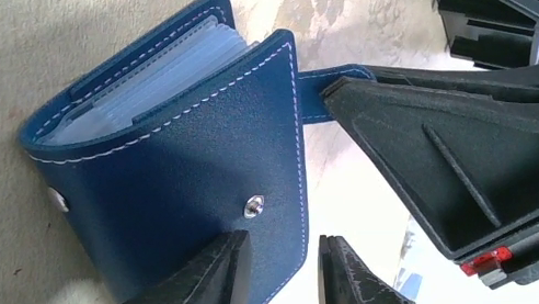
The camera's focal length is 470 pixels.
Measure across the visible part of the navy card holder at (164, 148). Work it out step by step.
Real span ≈ 7.8 cm
Opposite edges: (111, 292), (243, 40)
Span in pixels = √((243 − 111)² + (292 − 40)²) = 284 px
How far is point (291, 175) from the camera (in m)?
0.161
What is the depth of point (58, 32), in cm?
10.3
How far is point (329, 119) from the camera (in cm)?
19.3
